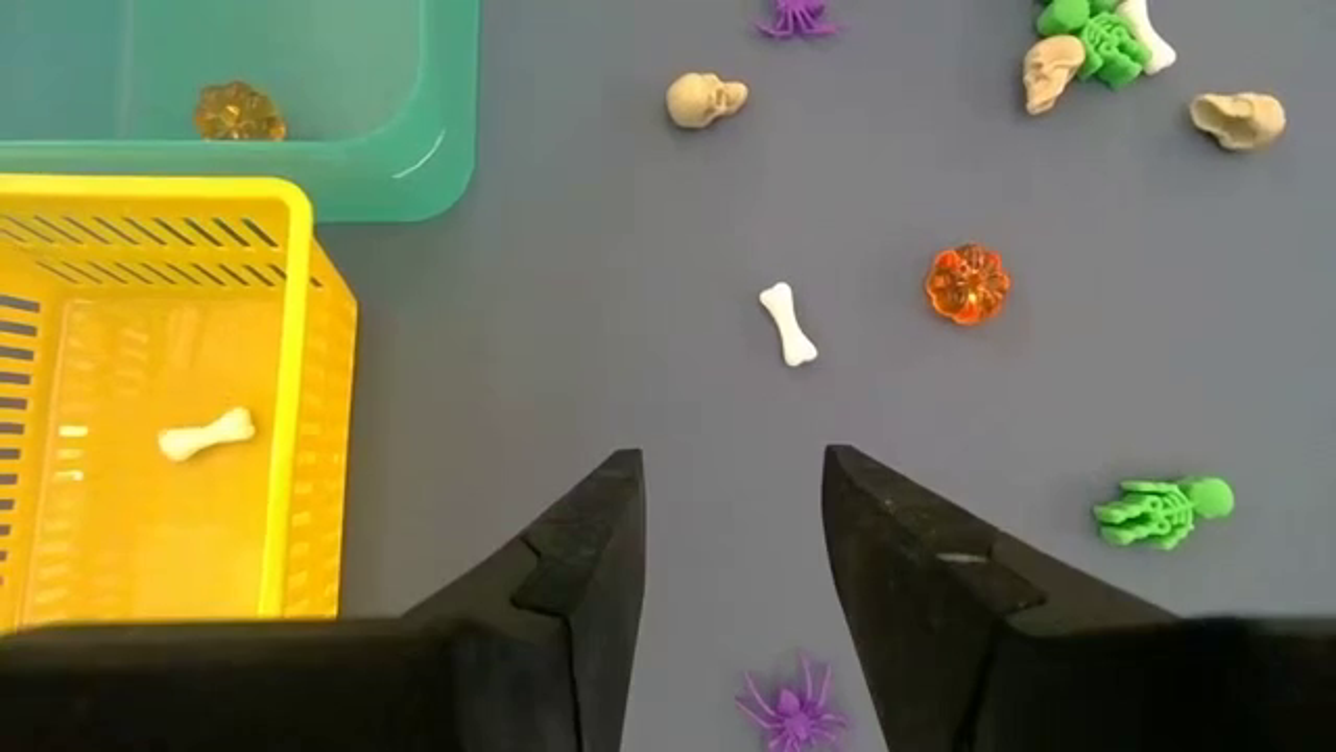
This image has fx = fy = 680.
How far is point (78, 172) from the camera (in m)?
0.154
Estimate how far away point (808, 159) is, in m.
0.214
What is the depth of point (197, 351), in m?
0.203
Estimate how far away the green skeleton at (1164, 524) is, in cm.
19.1
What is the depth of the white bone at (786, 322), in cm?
19.9
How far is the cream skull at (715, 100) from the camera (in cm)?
21.8
